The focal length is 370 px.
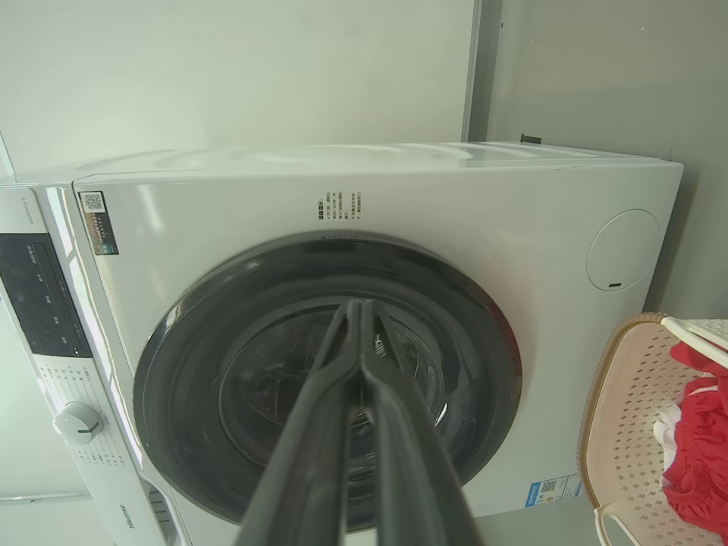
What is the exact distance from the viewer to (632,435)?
0.467m

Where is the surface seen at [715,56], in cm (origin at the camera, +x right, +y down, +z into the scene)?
(43.2, -26.8, 43.9)

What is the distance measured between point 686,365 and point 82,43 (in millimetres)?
1295

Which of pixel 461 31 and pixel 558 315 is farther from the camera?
pixel 461 31

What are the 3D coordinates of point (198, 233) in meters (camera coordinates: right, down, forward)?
(-0.181, -0.042, 0.421)

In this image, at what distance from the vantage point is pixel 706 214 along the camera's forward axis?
17.77 inches

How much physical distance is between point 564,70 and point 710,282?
499mm

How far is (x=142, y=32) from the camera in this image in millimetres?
896

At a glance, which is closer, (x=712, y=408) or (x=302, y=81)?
(x=712, y=408)

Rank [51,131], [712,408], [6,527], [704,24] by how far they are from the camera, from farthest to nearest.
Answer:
[6,527], [51,131], [704,24], [712,408]

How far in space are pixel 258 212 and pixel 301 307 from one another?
4.83 inches

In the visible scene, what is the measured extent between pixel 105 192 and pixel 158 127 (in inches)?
26.96

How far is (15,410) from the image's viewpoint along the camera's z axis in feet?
4.486

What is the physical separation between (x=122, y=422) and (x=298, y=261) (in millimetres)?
379

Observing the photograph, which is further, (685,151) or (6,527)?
(6,527)

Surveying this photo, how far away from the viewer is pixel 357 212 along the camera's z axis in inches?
16.89

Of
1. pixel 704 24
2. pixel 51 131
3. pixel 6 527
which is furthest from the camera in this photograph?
pixel 6 527

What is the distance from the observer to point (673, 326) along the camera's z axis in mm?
327

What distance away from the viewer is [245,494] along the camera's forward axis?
516mm

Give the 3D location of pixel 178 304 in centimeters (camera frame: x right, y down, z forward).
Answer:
(-20.7, 3.6, 42.2)

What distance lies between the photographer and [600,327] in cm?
51.8

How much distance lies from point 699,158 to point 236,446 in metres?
0.737

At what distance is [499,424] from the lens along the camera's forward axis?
20.19 inches
